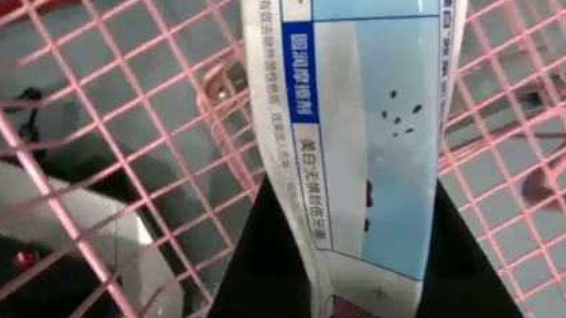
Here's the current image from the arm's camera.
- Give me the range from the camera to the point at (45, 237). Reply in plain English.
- Around 24.9 inches.
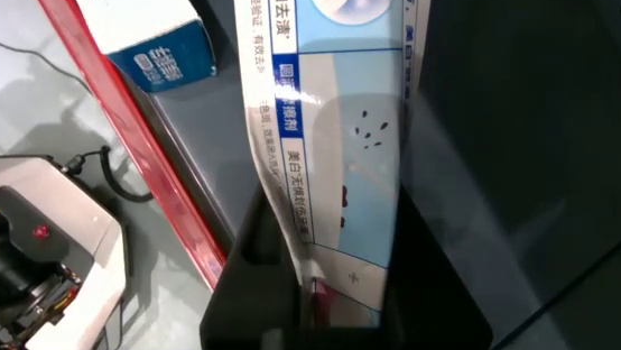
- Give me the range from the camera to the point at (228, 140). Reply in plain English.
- Around 7.7 inches.
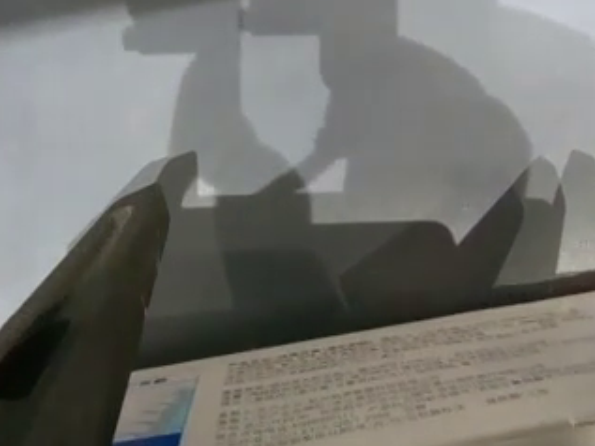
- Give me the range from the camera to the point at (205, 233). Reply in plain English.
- Around 5.9 inches.
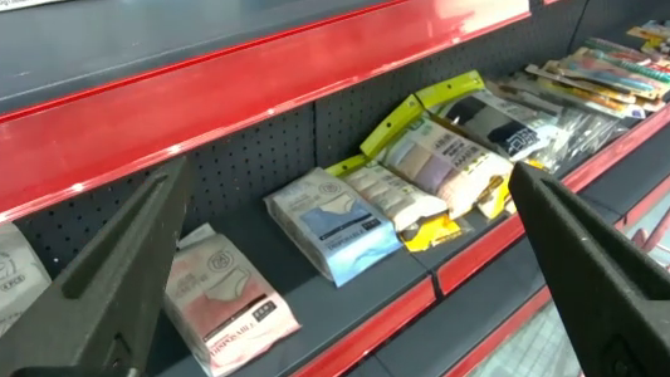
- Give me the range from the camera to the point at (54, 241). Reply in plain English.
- Around 21.6 inches.
